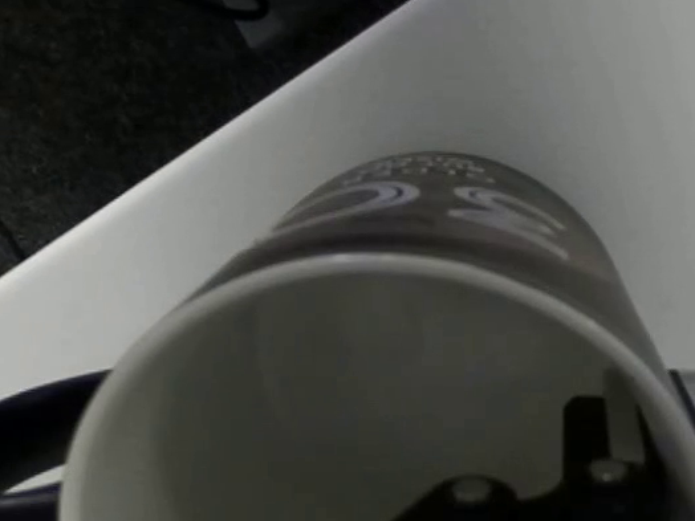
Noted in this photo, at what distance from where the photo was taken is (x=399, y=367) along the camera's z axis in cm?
21.4

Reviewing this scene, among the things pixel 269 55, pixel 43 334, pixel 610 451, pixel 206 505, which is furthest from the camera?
pixel 269 55

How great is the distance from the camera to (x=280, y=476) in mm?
196

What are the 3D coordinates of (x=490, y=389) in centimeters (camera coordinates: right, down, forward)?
(3.4, 3.1, 21.2)

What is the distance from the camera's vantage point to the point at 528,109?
0.661 ft

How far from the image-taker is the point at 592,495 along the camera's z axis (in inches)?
4.49

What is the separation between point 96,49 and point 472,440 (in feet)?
3.426

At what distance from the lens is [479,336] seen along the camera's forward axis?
21.1cm

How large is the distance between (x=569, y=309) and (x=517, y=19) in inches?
3.98

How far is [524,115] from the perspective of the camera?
202 millimetres

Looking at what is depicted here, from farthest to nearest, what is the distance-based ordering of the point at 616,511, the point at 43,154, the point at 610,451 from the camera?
the point at 43,154, the point at 610,451, the point at 616,511

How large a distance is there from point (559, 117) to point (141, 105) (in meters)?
1.016

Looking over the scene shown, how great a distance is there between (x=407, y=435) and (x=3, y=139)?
109.7 centimetres

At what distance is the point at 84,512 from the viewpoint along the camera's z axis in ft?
0.447

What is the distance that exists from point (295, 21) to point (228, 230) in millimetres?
846

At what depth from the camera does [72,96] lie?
117.8 cm

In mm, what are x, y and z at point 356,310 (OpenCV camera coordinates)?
(3, 12, 213)

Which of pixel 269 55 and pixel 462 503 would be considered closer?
pixel 462 503

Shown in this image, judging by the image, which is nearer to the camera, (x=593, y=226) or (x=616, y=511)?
(x=616, y=511)

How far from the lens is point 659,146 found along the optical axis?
197 millimetres

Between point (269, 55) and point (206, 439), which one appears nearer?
point (206, 439)

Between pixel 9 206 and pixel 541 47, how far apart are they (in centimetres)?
111.9

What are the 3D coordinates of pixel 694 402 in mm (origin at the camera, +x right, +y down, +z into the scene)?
(58, 24, 144)
